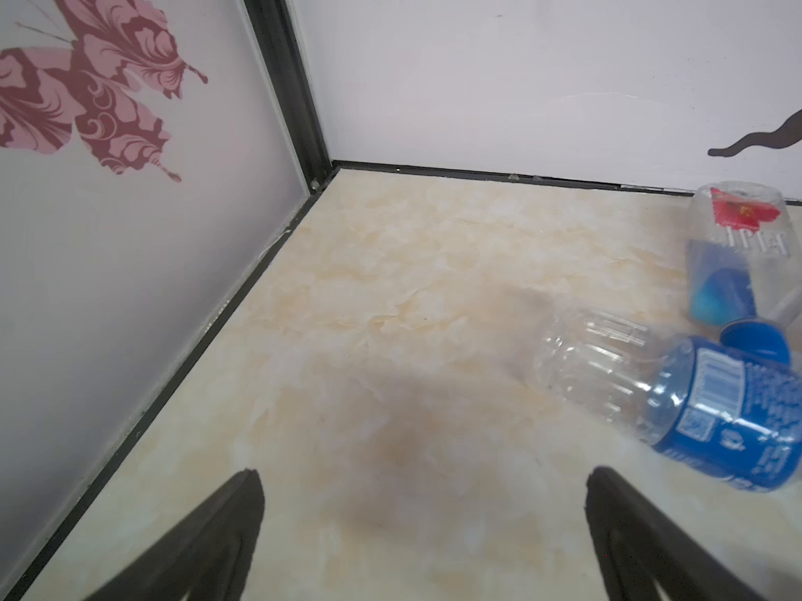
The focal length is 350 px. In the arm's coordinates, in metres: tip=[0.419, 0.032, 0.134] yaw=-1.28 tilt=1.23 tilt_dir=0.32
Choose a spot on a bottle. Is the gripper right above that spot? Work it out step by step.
Bottle: pixel (711, 402)
Going straight down, the gripper lands at: (436, 567)
Error right in the picture: about 0.136 m
Error up in the picture: about 0.050 m
Picture right, in the arm's axes = (cos(yaw), sin(yaw)) = (cos(-1.28), sin(-1.28)) = (0.287, -0.958)
Picture up, in the arm's axes = (-sin(yaw), cos(yaw)) = (0.958, 0.287)
Move = error right * picture right + error up * picture up = 0.136 * (0.287, -0.958) + 0.050 * (0.958, 0.287) = (0.087, -0.116) m
Target = tip + move = (0.419, 0.032) + (0.087, -0.116) = (0.506, -0.084) m
Length of the move = sqrt(0.087^2 + (-0.116)^2) = 0.145 m
Lined up (within 0.02 m)? 0.145 >= 0.02, so no
